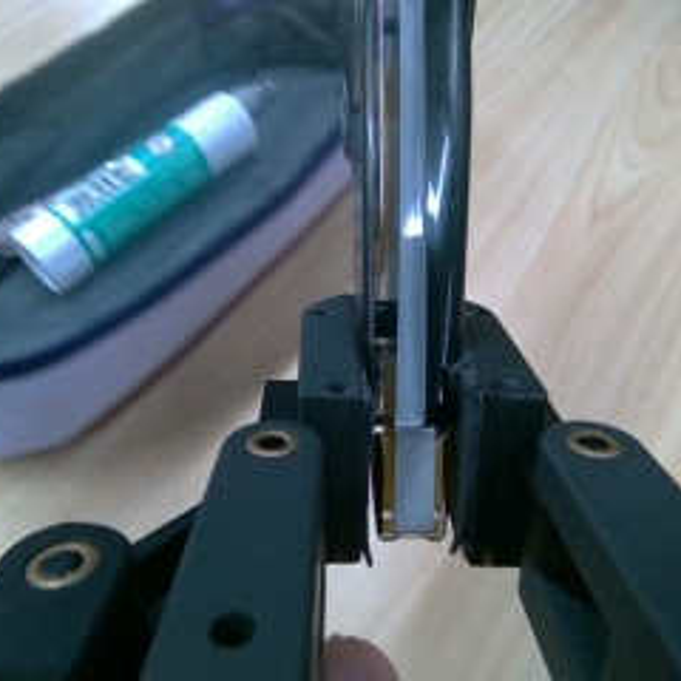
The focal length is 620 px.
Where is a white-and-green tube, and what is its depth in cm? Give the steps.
Pixel: (134, 183)
Opposite edges: (27, 262), (241, 109)
Apparent span = sqrt((241 - 27)^2 + (262 - 109)^2) = 263 px
True span ≈ 9.7 cm
Distance from the camera = focal length * true span / apparent span = 620 * 9.7 / 263 = 22.9 cm
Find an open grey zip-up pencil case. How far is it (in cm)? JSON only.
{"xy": [58, 384], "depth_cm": 15.1}
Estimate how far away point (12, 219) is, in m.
0.215
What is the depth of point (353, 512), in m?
0.081
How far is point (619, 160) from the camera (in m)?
0.230
